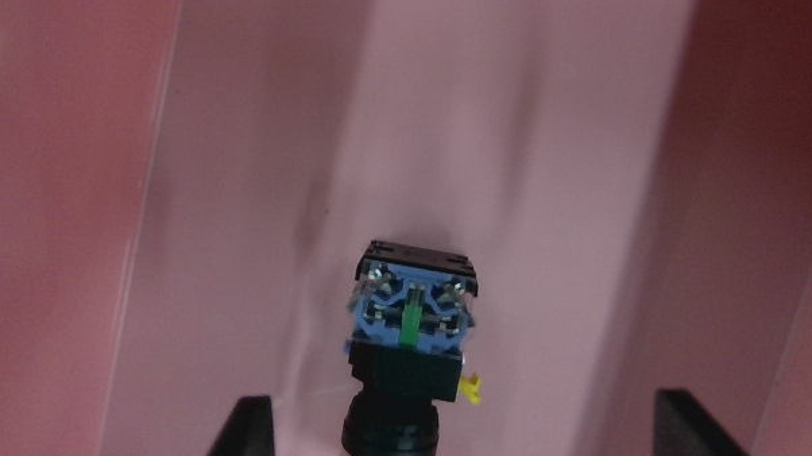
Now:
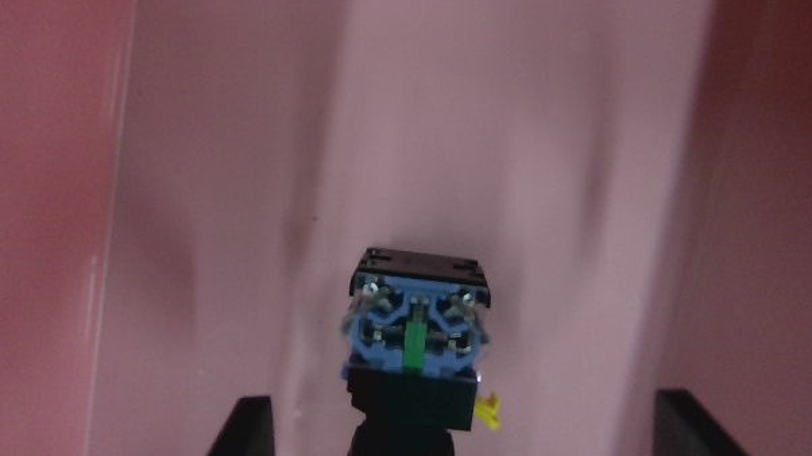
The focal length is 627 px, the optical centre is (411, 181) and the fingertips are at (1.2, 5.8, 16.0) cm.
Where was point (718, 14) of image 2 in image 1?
[688, 54]
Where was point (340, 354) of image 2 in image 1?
[344, 330]
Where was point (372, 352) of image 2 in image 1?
[373, 329]
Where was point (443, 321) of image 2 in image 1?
[436, 305]
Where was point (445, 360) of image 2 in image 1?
[436, 340]
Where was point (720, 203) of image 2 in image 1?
[684, 218]
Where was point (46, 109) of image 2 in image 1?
[98, 106]
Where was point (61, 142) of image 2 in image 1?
[108, 135]
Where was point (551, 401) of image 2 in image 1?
[525, 383]
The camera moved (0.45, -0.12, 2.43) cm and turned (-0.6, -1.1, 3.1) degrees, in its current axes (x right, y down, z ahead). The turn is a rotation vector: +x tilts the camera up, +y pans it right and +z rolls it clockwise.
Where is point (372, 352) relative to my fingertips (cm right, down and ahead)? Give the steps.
In image 1: (373, 329)
Lens distortion: small
Corrected for the turn = (373, 329) rotated by (0.6, 1.1, -3.1) degrees = (393, 323)
Parallax in y = 323 − 352 = -29 px
Pixels from centre = 323 − 181 = 142 px
Depth = (focal length × move down − pixels from centre × move ahead) ÷ parallax = (627 × (-0.12) − 142 × 2.43) ÷ (-29) = (-75.24 − 345.06) ÷ (-29) = -420.3 ÷ (-29) = 14.5 cm
Right of the camera = (x − centre x) × depth ÷ focal length = (372 − 411) × 14.5 ÷ 627 = -0.9 cm
Down from the camera = (y − centre y) × depth ÷ focal length = (352 − 181) × 14.5 ÷ 627 = 4.0 cm
Offset = (right, down, depth) − fingertips = (-0.9, 4.0, 14.5) − (1.2, 5.8, 16.0) = (-2.1, -1.8, -1.5) cm
Between the fingers? no
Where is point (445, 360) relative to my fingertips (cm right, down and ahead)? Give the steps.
In image 1: (436, 340)
Lens distortion: small
Corrected for the turn = (436, 340) rotated by (0.6, 1.1, -3.1) degrees = (456, 331)
Parallax in y = 331 − 360 = -29 px
Pixels from centre = 331 − 181 = 150 px
Depth = (focal length × move down − pixels from centre × move ahead) ÷ parallax = (627 × (-0.12) − 150 × 2.43) ÷ (-29) = (-75.24 − 364.5) ÷ (-29) = -439.74 ÷ (-29) = 15.2 cm
Right of the camera = (x − centre x) × depth ÷ focal length = (445 − 411) × 15.2 ÷ 627 = 0.8 cm
Down from the camera = (y − centre y) × depth ÷ focal length = (360 − 181) × 15.2 ÷ 627 = 4.3 cm
Offset = (right, down, depth) − fingertips = (0.8, 4.3, 15.2) − (1.2, 5.8, 16.0) = (-0.4, -1.5, -0.8) cm
Between the fingers? maybe
